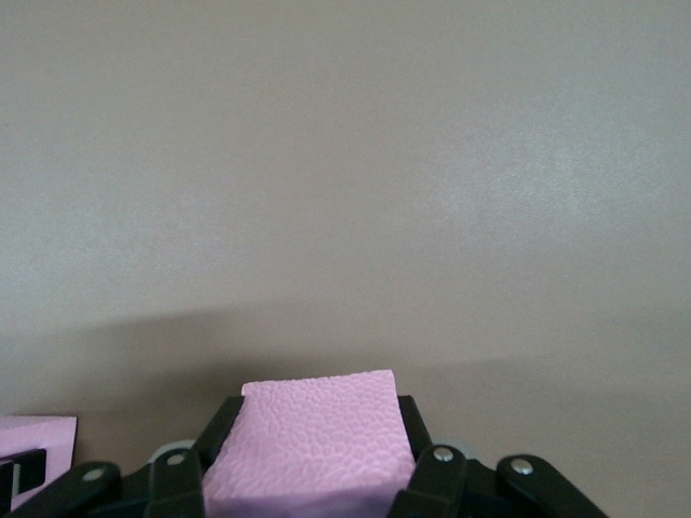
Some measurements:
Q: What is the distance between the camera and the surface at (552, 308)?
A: Around 25.3 centimeters.
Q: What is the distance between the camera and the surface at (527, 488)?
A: Around 9.7 centimeters.
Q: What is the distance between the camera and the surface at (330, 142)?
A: Around 27.3 centimeters.
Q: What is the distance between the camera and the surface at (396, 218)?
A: Around 26.6 centimeters.
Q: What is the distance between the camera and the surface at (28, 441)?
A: Around 26.2 centimeters.
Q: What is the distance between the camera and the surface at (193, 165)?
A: Around 28.3 centimeters.
